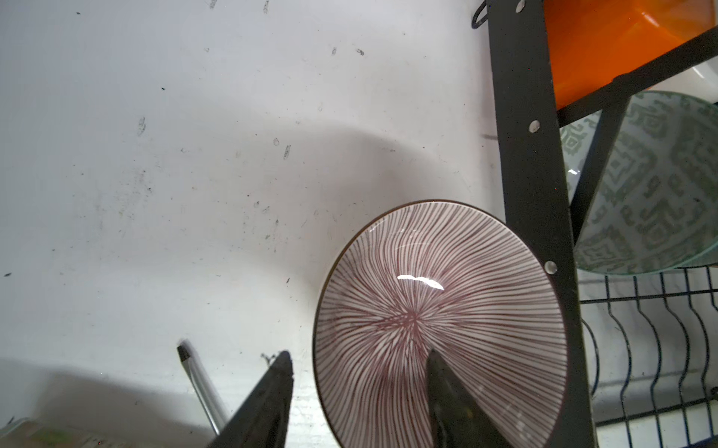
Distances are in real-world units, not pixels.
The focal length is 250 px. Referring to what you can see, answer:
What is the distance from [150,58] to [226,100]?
5.7cm

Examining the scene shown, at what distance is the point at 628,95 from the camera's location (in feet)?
0.449

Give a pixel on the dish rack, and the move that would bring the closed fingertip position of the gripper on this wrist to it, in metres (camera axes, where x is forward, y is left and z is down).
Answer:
(532,194), offset (0.091, -0.129, -0.067)

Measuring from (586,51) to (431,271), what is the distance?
19.6 centimetres

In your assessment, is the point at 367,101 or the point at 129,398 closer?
the point at 129,398

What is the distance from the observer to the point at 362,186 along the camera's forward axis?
0.209 m

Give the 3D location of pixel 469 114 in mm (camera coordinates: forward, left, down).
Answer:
(243, -108, -94)

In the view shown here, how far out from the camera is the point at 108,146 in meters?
0.170

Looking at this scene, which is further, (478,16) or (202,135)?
(478,16)

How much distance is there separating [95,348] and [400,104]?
273mm

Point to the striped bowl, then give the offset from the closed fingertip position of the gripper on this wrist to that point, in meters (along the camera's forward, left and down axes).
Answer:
(438, 310), offset (0.061, -0.051, 0.002)

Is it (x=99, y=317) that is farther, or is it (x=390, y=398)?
(x=99, y=317)

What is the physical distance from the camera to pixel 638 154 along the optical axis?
194 mm

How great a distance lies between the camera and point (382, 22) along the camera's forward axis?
9.22 inches

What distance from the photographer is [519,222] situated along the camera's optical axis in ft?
0.636

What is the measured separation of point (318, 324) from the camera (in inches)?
3.98

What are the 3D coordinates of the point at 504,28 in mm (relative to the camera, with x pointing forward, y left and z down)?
(214, -125, -151)

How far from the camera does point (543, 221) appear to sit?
0.575 feet

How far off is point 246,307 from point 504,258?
165mm
